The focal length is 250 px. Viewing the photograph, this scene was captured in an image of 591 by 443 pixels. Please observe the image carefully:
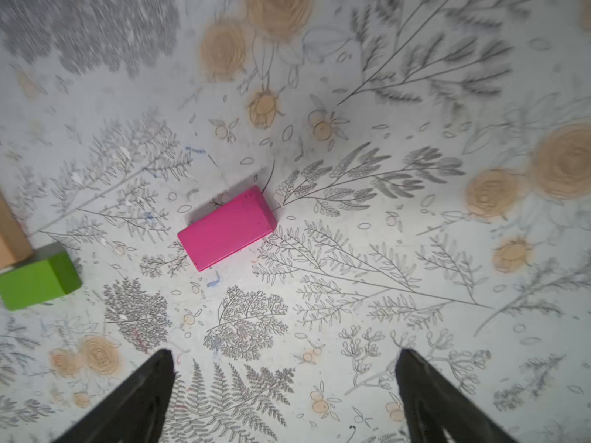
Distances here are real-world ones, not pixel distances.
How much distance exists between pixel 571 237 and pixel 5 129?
382 millimetres

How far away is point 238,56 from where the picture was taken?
5.78 inches

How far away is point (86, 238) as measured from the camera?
185mm

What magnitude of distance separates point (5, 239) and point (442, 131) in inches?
12.26

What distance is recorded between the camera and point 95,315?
20.2 centimetres

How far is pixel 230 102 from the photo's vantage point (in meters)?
0.153

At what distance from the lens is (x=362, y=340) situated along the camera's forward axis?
0.593 feet

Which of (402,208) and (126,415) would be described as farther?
(402,208)

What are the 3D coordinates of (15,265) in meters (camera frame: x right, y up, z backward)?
(-0.223, -0.033, -0.188)

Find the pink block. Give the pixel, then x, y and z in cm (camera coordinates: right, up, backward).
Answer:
(227, 228), at (-4.3, -0.4, -15.7)

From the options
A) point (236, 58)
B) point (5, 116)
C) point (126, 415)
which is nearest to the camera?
point (126, 415)

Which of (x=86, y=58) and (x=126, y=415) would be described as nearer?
(x=126, y=415)

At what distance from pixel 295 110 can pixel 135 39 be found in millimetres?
108

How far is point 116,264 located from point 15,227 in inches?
3.38

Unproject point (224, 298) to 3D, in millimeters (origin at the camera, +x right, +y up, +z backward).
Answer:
(-54, -54, -185)

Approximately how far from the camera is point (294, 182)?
0.160m

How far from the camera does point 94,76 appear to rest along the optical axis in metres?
0.158

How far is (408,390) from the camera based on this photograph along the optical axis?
0.089 metres
